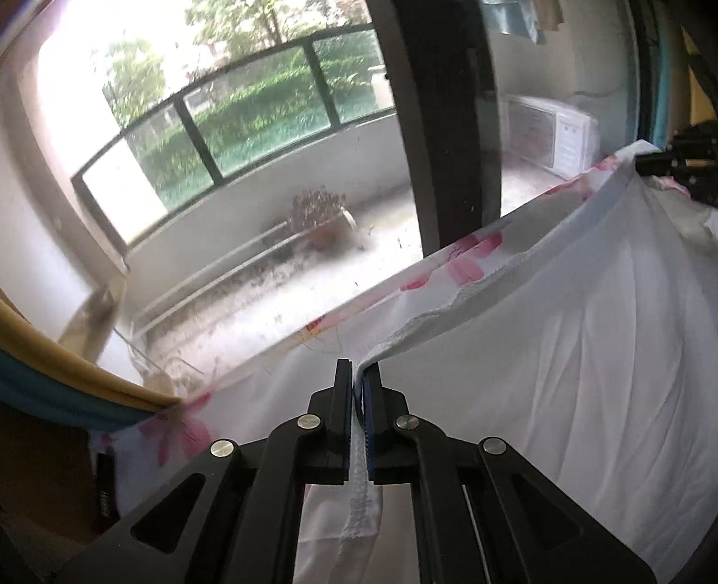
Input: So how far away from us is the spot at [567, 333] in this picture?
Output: The depth of the spot at [567, 333] is 0.5 ft.
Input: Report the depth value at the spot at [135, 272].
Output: The spot at [135, 272] appears at a camera distance of 4.0 ft.
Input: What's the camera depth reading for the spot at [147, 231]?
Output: From the viewpoint of this photo, the spot at [147, 231] is 4.1 ft away.
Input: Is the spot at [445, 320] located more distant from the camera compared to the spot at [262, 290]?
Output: nope
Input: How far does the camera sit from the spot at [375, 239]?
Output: Measured from the camera, the spot at [375, 239] is 4.7 ft away.
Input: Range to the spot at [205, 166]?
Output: The spot at [205, 166] has a depth from the camera of 4.0 ft.
